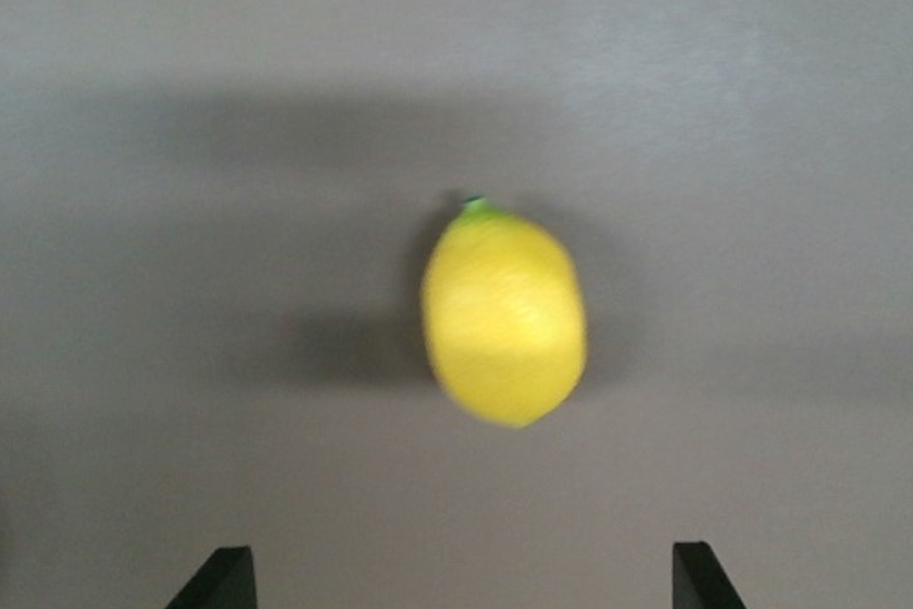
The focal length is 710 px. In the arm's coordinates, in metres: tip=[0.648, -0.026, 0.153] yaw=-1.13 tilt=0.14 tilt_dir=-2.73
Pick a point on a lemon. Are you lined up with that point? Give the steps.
Lemon: pixel (503, 314)
Going straight down, the gripper lands at: (482, 379)
Error right in the picture ≈ 0.008 m
Error up in the picture ≈ 0.026 m
Picture right, in the arm's axes = (cos(yaw), sin(yaw)) = (cos(-1.13), sin(-1.13)) = (0.427, -0.904)
Picture up, in the arm's axes = (-sin(yaw), cos(yaw)) = (0.904, 0.427)
Move = error right × picture right + error up × picture up = 0.008 × (0.427, -0.904) + 0.026 × (0.904, 0.427) = (0.027, 0.004) m
Goal = tip + move = (0.648, -0.026) + (0.027, 0.004) = (0.675, -0.022) m
Distance to move = √(0.027² + 0.004²) = 0.027 m
Lined up (within 0.02 m)? 0.027 ≥ 0.02, so no
